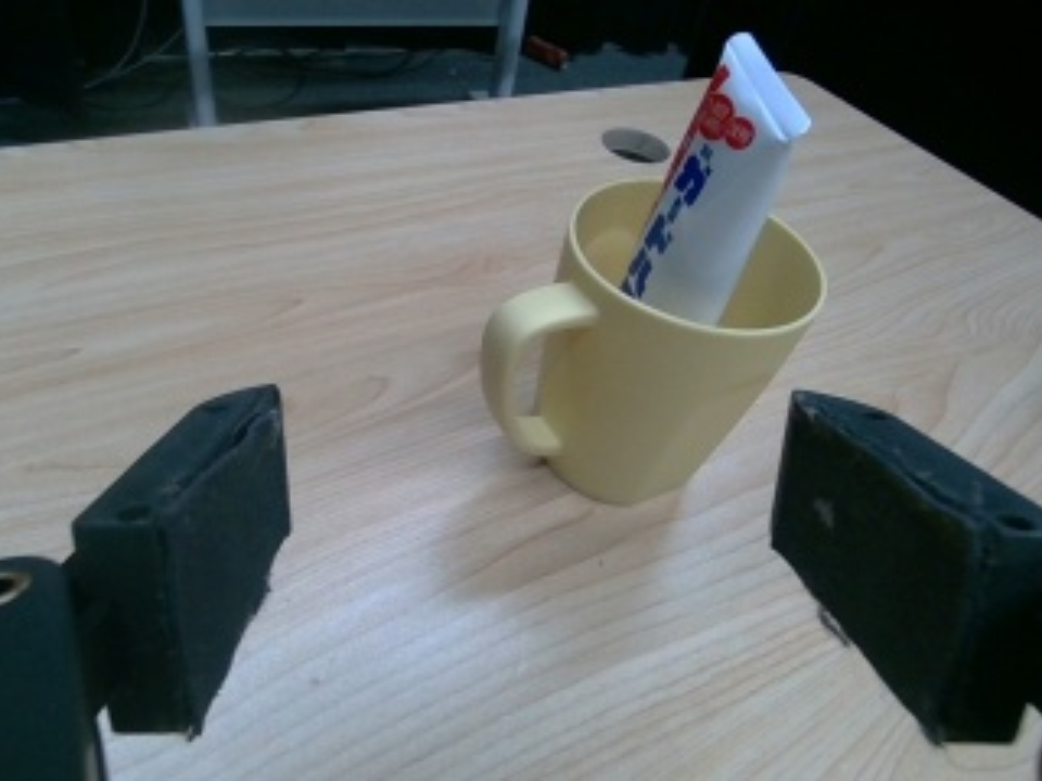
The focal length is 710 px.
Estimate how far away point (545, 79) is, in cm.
213.7
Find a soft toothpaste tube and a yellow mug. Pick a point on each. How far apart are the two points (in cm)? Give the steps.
Soft toothpaste tube: at (753, 122), depth ≈ 18.1 cm
Yellow mug: at (652, 379), depth ≈ 22.4 cm
Gap in the image plane ≈ 6.7 cm
Depth gap = 22.4 - 18.1 = 4.3 cm
Distance = sqrt(gap in the image plane^2 + depth gap^2) = sqrt(6.7^2 + 4.3^2) = 8.0 cm
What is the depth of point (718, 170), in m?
0.19
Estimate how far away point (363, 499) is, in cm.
27.0
